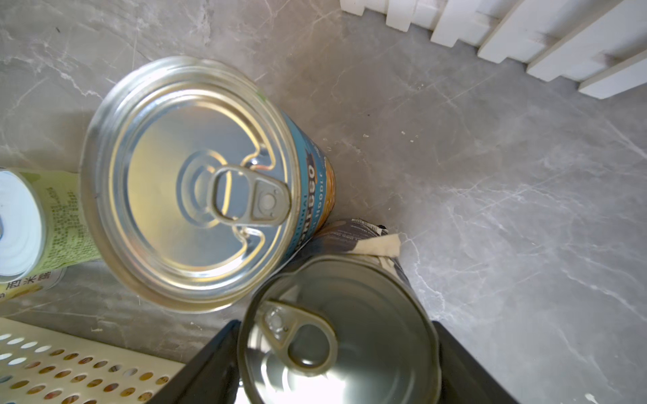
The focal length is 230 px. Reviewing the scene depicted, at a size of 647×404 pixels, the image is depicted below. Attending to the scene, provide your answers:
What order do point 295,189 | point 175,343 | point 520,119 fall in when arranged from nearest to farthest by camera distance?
point 295,189
point 520,119
point 175,343

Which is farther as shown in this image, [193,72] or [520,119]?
[520,119]

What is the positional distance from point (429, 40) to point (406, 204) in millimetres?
119

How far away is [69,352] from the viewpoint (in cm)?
20.2

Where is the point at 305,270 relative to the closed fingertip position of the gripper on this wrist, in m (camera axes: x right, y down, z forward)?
(-0.010, -0.028, -0.012)

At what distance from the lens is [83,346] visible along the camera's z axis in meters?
0.211

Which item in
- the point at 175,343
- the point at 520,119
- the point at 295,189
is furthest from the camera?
the point at 175,343

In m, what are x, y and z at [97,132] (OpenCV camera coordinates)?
(-0.089, -0.025, 0.087)

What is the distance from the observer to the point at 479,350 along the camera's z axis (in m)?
0.182

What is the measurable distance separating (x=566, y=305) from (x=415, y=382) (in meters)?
0.179

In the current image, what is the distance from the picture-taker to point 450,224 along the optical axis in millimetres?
180

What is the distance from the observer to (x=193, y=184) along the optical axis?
0.279 ft

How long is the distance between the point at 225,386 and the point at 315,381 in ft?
0.114

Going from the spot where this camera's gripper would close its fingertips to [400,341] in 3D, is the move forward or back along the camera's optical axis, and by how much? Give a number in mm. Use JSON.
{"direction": "back", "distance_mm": 17}

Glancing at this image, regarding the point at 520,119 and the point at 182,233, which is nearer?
the point at 182,233

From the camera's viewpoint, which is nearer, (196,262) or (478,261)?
(196,262)

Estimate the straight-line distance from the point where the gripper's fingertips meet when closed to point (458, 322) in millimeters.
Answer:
139

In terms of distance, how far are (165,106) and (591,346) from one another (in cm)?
30.4

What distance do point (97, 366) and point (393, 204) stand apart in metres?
0.283

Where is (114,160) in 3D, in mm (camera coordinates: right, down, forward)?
(-84, -16, 88)

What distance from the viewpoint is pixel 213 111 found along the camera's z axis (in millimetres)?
81

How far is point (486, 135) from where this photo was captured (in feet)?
0.568

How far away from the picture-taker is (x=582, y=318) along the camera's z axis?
0.171m

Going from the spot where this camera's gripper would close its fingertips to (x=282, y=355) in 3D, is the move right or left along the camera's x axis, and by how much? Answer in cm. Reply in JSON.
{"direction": "left", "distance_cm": 1.8}

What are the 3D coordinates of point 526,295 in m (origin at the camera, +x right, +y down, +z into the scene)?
(0.151, 0.066, 0.175)

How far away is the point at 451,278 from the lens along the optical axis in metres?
0.181

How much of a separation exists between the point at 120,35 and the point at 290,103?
0.170 metres
